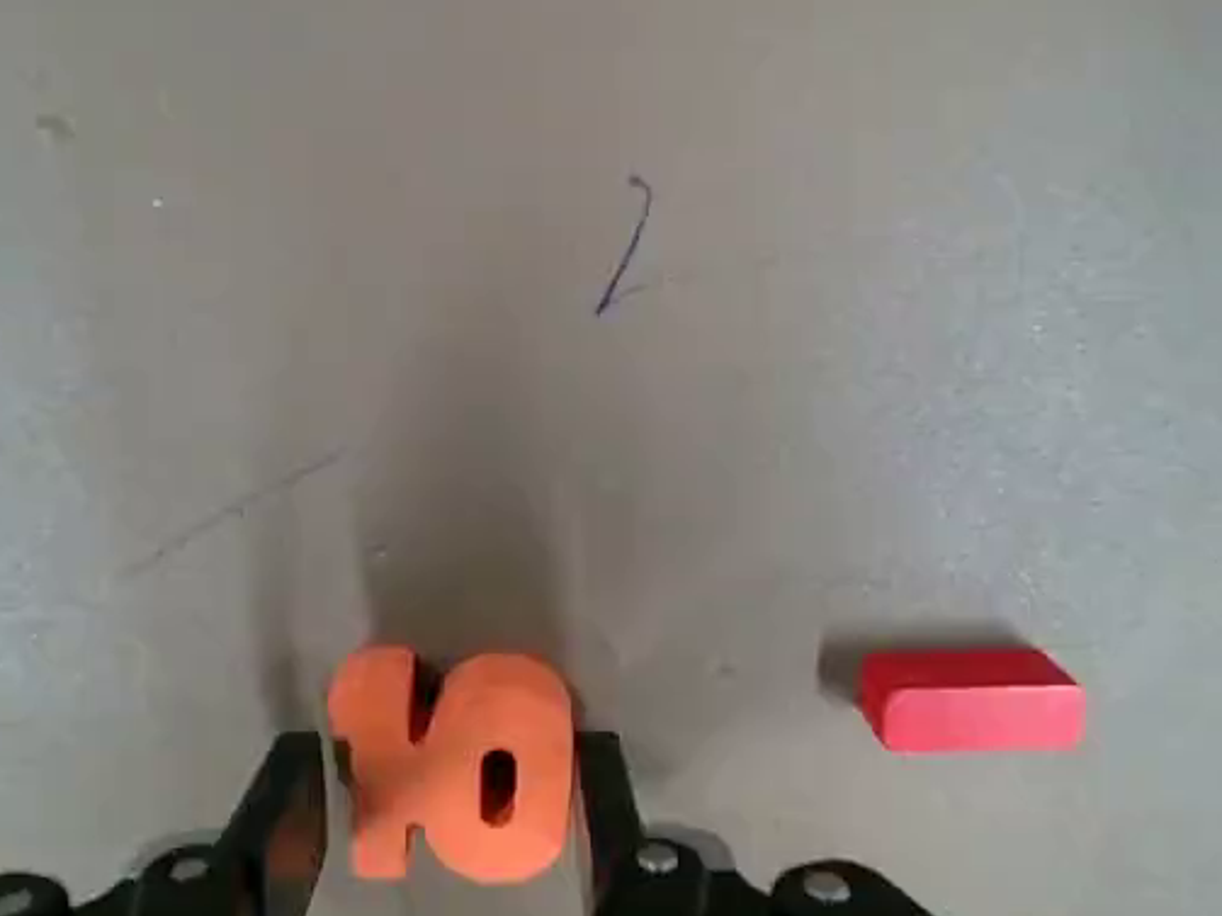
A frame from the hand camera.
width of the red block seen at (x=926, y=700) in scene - 1.6 centimeters
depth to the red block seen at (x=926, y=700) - 15.0 centimeters
